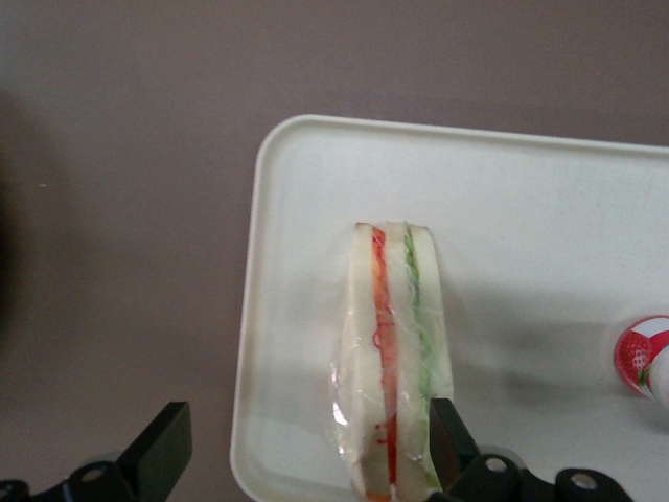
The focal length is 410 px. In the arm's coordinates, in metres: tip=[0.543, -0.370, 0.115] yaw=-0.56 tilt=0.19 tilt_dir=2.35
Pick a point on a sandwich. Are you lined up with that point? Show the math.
Sandwich: at (393, 368)
Where the gripper would land: (346, 318)
Gap right in the picture ≈ 0.033 m
Gap up in the picture ≈ 0.000 m
Picture right, in the arm's axes = (cos(yaw), sin(yaw)) = (cos(-0.56), sin(-0.56)) = (0.847, -0.531)
Picture up, in the arm's axes = (-sin(yaw), cos(yaw)) = (0.531, 0.847)
Move = gap right × picture right + gap up × picture up = 0.033 × (0.847, -0.531) + 0.000 × (0.531, 0.847) = (0.028, -0.018) m
Goal = tip + move = (0.543, -0.370) + (0.028, -0.018) = (0.571, -0.388) m
Distance to move = √(0.028² + (-0.018)²) = 0.033 m
Lined up (within 0.02 m)? 0.033 ≥ 0.02, so no
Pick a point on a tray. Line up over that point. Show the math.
Tray: at (549, 227)
Where the gripper would land: (346, 318)
Gap right in the picture ≈ 0.121 m
Gap up in the picture ≈ 0.059 m
Picture right, in the arm's axes = (cos(yaw), sin(yaw)) = (cos(-0.56), sin(-0.56)) = (0.847, -0.531)
Picture up, in the arm's axes = (-sin(yaw), cos(yaw)) = (0.531, 0.847)
Move = gap right × picture right + gap up × picture up = 0.121 × (0.847, -0.531) + 0.059 × (0.531, 0.847) = (0.134, -0.014) m
Goal = tip + move = (0.543, -0.370) + (0.134, -0.014) = (0.677, -0.384) m
Distance to move = √(0.134² + (-0.014)²) = 0.135 m
Lined up before the move (within 0.02 m)? 0.135 ≥ 0.02, so no
